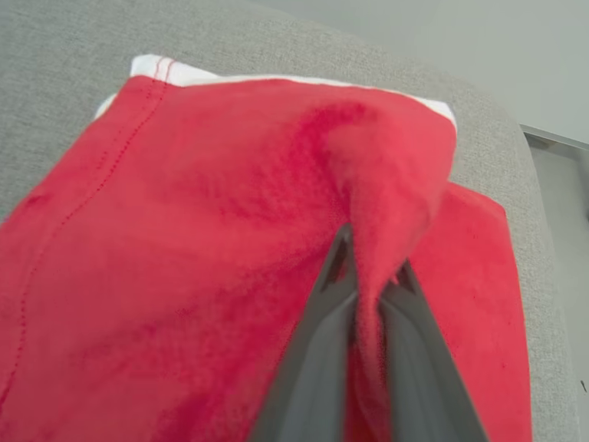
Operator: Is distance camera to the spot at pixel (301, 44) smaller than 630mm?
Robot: Yes.
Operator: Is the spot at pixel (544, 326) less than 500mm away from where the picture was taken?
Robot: Yes.
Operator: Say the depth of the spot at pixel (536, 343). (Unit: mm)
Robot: 220mm.
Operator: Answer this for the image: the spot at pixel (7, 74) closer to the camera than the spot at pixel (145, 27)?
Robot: Yes.
